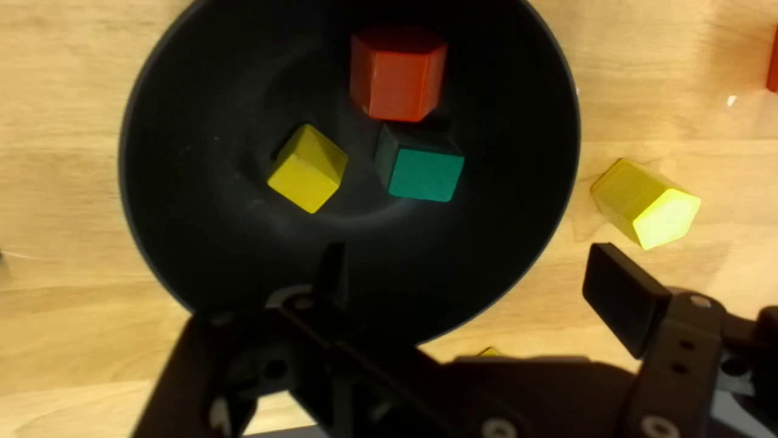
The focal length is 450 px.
Q1. In the real world, how wide is the red block at (397,78), in m? Digits only.
A1. 0.038

Q2. Quick one: the red block at (397,78) or the green block at (425,173), which is farther out from the camera?
A2. green block

Q3. I want to know how far the yellow block at (309,173) is from the camera. Answer in m. Digits only.
A3. 0.197

Q4. How far is the bowl from me, looking through this camera, in m? Digits only.
A4. 0.180

